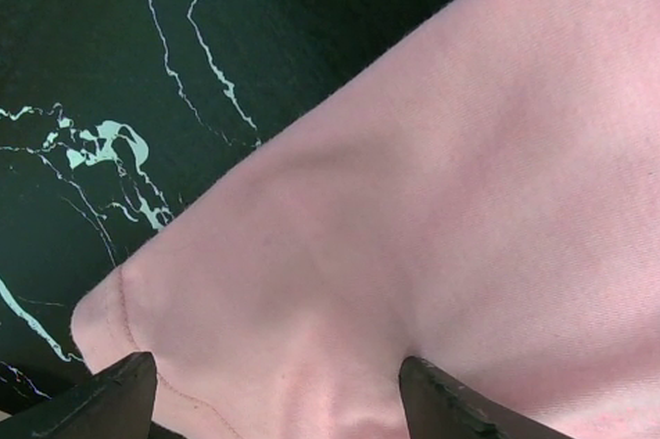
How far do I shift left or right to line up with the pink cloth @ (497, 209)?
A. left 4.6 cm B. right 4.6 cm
B
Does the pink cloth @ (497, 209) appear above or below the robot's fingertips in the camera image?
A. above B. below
A
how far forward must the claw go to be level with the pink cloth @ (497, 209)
0.6 cm.
